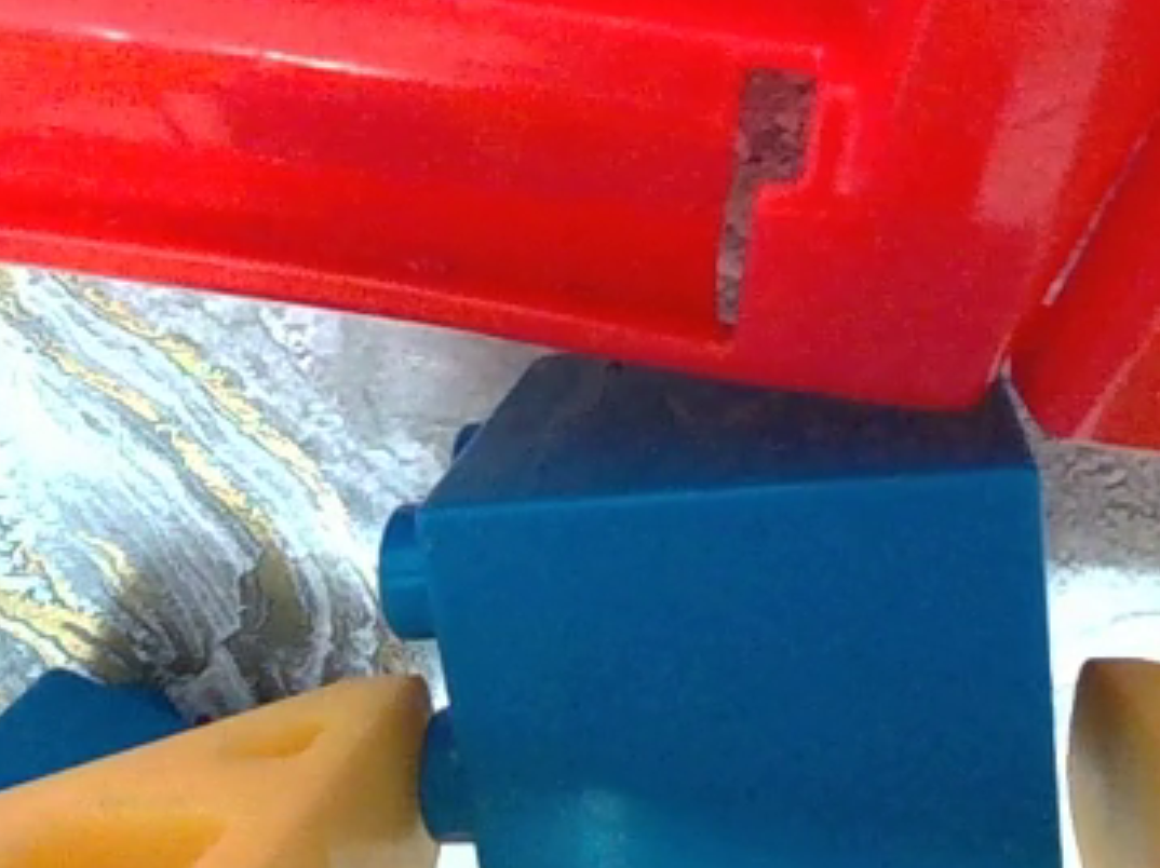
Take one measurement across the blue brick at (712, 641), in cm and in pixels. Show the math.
Real size ≈ 3.8 cm
Endpoints: (440, 652), (1049, 629)
Size in the image = √((1049 − 440)² + (652 − 629)²) = 609 px
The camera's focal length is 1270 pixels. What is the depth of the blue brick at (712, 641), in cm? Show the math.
Distance = focal length × real size / size in the image = 1270 × 3.8 / 609 = 7.9 cm
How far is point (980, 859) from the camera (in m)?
0.080
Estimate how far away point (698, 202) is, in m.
0.063
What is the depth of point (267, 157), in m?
0.066
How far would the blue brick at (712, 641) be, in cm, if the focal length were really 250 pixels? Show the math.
Distance = focal length × real size / size in the image = 250 × 3.8 / 609 = 1.6 cm
